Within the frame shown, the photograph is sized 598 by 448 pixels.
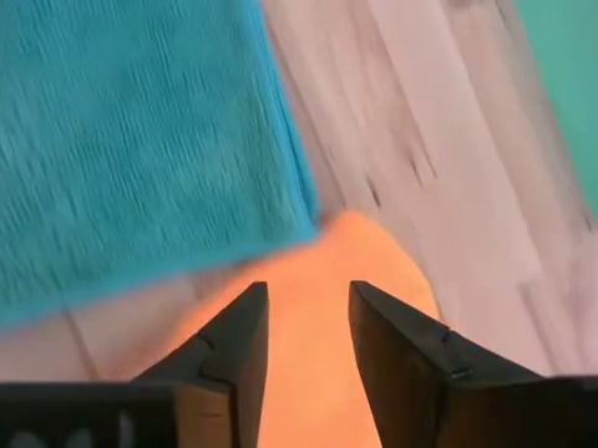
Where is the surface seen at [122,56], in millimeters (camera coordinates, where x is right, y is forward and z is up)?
(-69, 152, 65)

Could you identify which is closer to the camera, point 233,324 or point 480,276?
point 233,324

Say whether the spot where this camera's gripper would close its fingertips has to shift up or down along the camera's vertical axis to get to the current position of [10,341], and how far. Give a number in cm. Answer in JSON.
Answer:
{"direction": "down", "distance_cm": 2.3}

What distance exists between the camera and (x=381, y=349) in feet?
0.272

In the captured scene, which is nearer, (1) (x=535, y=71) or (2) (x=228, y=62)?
(2) (x=228, y=62)

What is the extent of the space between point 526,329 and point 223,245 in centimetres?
16.9

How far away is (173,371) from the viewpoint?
59mm

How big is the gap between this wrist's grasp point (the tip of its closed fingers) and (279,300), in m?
0.060

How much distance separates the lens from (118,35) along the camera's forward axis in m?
0.152

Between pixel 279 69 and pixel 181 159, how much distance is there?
0.063 m

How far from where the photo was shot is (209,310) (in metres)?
0.158

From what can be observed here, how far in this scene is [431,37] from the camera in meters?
0.218

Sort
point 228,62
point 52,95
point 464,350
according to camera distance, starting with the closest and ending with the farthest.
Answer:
point 464,350
point 52,95
point 228,62

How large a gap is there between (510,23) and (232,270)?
21.4 centimetres

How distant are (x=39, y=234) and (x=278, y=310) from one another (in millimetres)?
95

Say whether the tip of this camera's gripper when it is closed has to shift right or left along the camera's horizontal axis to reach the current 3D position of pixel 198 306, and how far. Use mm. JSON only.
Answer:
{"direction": "left", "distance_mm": 42}

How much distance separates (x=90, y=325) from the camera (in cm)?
14.5

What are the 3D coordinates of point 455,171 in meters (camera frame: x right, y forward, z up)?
(0.080, 0.216, 0.027)

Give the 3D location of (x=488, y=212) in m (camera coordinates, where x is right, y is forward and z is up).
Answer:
(0.100, 0.222, 0.006)

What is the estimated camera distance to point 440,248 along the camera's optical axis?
208mm

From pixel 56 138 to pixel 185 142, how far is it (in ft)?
0.154

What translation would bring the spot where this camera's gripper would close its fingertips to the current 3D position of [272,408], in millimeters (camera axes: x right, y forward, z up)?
(-13, 51, -55)

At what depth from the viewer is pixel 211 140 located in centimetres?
16.5

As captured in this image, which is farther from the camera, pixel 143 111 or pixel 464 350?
pixel 143 111

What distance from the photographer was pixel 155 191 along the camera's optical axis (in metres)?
0.153

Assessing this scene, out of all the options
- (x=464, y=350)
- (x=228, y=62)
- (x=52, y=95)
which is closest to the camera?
(x=464, y=350)

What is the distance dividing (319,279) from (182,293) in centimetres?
5.7
